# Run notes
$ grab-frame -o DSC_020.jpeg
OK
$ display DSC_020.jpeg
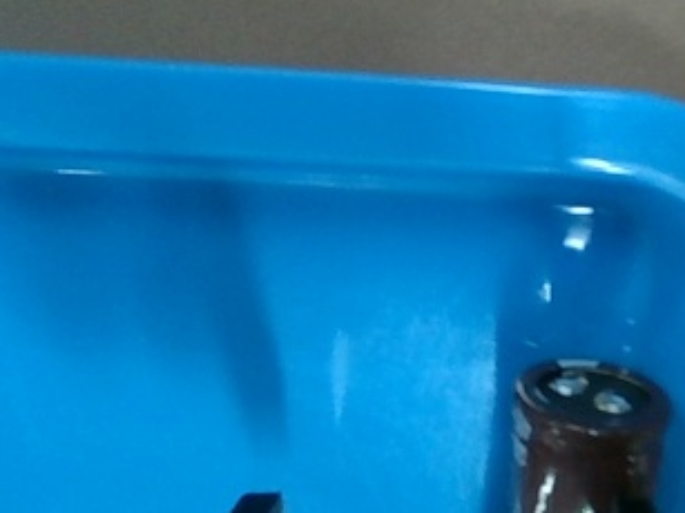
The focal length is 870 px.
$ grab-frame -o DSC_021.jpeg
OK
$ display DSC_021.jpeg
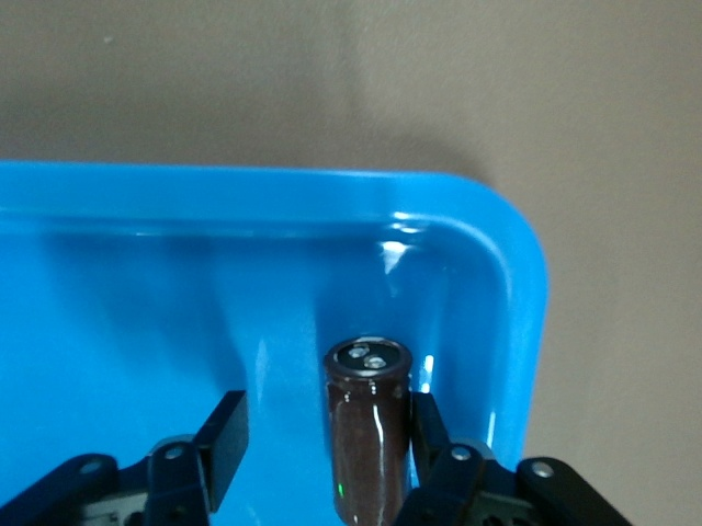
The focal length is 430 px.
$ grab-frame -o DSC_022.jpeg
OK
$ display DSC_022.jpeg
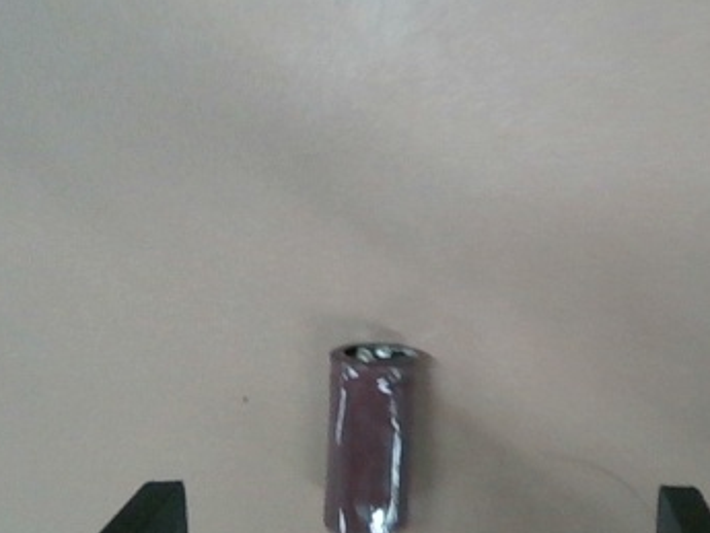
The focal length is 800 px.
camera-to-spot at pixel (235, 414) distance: 308mm
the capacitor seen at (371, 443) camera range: 271mm
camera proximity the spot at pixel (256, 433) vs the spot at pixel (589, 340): the spot at pixel (589, 340)
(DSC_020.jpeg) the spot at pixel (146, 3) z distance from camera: 164mm
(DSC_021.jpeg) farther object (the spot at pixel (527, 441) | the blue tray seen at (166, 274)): the spot at pixel (527, 441)
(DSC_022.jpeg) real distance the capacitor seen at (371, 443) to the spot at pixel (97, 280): 124mm
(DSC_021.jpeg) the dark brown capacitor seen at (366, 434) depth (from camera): 136mm
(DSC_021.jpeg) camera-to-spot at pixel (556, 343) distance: 163mm
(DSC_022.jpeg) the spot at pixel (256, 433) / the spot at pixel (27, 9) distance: 179mm
